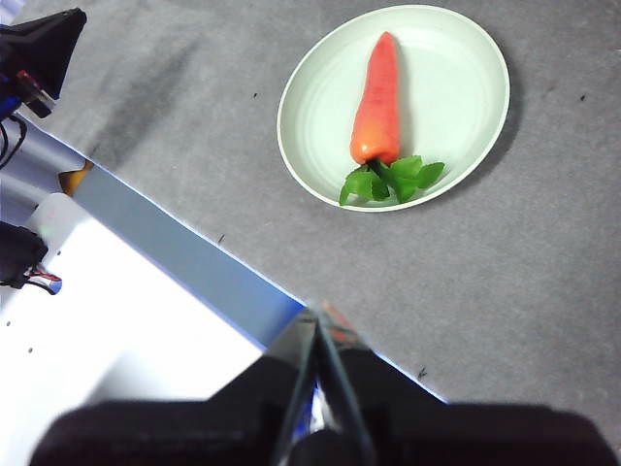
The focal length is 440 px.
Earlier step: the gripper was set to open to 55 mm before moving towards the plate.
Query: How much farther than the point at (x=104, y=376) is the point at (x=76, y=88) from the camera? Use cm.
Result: 15.3
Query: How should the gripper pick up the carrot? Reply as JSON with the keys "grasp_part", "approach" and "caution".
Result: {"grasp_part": "the orange body, across its narrow width", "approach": "from above, with the fingers on either side of the body", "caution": "close gently and avoid pushing down on the plate or pulling on the leaves"}
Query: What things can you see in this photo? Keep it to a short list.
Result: Carrot with leaves, pale green plate, grey surface, black gripper, some wires
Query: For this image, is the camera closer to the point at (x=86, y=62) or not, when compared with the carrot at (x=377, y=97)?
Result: no
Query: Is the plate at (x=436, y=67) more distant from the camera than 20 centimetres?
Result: yes
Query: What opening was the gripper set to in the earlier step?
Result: The gripper was set to open to 55 mm.
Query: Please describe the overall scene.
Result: An orange carrot with green leaves lies on a pale round plate, which rests on a grey surface. A blurry black gripper reaches in from the bottom edge, and other dark equipment with wires shows at the left. A bright white area lies beyond the edge of the grey surface at the lower left.
